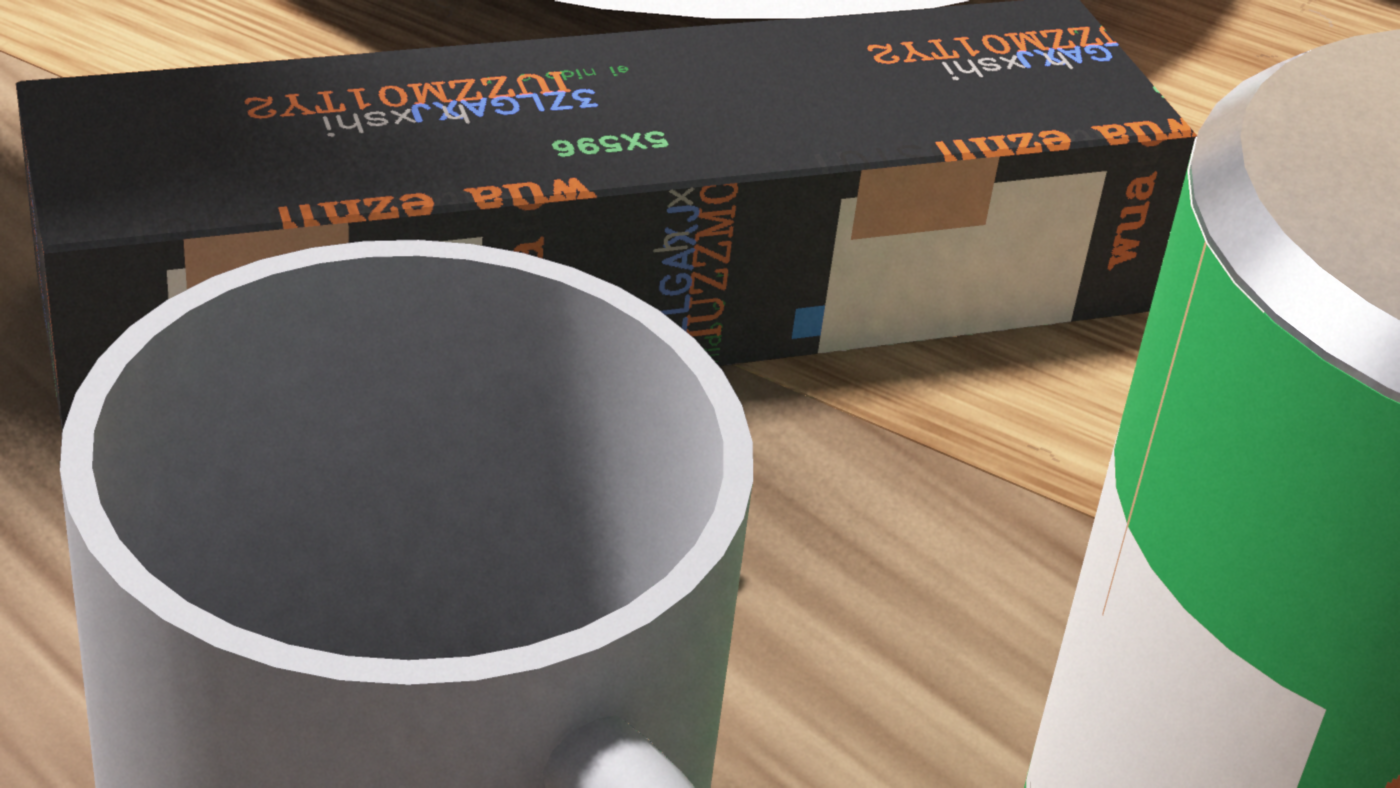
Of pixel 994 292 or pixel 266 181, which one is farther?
pixel 994 292

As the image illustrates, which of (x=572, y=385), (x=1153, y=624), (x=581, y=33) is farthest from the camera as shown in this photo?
(x=581, y=33)

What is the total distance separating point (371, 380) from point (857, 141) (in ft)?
0.386

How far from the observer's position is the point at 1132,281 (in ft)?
1.261

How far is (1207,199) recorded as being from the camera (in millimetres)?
222

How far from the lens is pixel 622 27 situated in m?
0.452

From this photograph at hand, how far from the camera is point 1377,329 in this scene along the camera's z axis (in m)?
0.204

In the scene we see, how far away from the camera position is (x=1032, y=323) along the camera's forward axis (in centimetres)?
38.3

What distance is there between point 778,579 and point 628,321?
0.090 m

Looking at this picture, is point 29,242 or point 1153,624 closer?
point 1153,624

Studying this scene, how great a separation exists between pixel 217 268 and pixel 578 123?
6.2 centimetres

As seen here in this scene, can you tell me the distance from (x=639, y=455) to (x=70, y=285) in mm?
105

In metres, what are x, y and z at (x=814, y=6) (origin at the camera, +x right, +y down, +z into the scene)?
(0.021, -0.072, 0.423)

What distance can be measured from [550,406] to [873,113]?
0.388 ft

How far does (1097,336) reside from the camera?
0.384 meters

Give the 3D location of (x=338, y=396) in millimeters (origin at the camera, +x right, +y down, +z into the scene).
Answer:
(-42, 0, 264)

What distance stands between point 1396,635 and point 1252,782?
1.07 inches

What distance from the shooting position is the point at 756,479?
0.348m

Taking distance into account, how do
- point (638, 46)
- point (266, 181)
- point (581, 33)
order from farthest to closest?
point (581, 33) > point (638, 46) > point (266, 181)

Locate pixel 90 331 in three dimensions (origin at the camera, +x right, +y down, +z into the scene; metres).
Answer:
(-0.087, -0.009, 0.326)

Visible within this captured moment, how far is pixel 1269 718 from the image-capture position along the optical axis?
0.748ft

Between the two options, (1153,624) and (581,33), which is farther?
(581,33)

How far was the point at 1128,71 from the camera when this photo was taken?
1.251 ft
